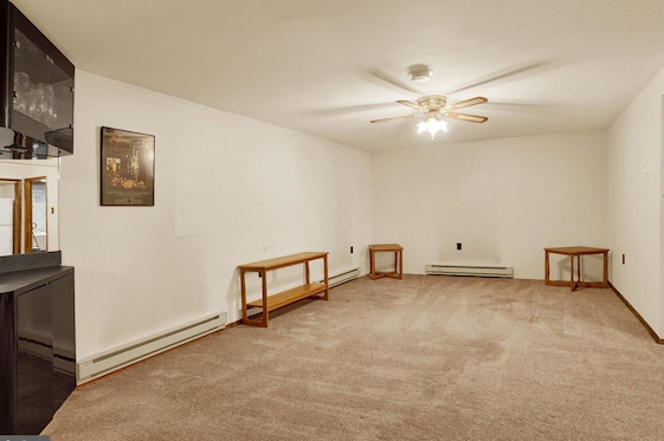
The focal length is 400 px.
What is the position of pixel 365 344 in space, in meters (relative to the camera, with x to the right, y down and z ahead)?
(0.31, 1.16, 3.73)

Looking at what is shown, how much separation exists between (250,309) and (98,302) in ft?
6.02

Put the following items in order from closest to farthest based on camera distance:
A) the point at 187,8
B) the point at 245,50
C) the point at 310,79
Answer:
the point at 187,8 → the point at 245,50 → the point at 310,79

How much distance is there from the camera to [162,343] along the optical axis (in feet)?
12.0

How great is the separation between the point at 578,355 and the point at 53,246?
4.20 meters

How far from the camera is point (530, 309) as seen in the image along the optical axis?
4.78 m

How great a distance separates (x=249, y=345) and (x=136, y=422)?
4.54 feet

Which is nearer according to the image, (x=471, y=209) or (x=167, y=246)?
(x=167, y=246)

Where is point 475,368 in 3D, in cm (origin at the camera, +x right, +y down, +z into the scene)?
(112, 115, 310)

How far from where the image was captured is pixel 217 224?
4413 millimetres

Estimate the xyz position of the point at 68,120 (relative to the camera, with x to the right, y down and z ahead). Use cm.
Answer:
(-190, -73, 293)

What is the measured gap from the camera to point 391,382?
2905 mm

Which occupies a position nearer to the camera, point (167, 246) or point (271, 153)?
point (167, 246)

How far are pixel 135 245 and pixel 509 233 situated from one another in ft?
18.7

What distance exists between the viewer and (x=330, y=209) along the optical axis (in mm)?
6554

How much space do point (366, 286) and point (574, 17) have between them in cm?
481

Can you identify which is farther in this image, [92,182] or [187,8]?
[92,182]

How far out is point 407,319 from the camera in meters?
4.51

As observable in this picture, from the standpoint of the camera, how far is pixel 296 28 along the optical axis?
2.49 metres

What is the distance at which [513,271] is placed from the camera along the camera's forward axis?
6.64m

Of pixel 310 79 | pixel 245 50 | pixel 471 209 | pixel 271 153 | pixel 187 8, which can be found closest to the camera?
pixel 187 8

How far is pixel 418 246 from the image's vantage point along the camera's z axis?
24.5ft

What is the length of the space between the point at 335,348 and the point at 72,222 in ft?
7.78
